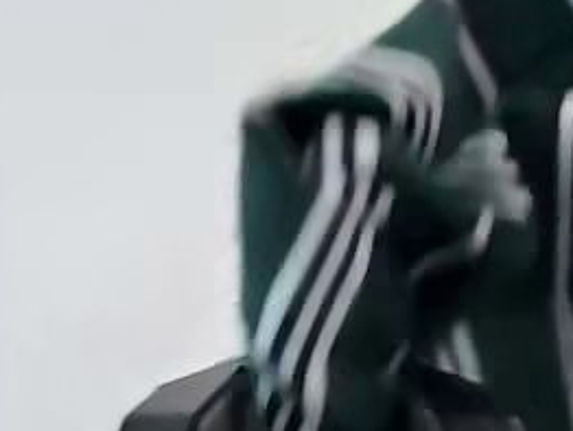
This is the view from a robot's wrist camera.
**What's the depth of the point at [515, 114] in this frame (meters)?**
0.102

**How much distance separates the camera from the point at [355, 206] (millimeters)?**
78

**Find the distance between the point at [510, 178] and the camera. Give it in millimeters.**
98

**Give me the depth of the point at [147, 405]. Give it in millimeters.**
75

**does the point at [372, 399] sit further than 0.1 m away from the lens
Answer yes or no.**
no

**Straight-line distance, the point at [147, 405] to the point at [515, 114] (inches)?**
2.7

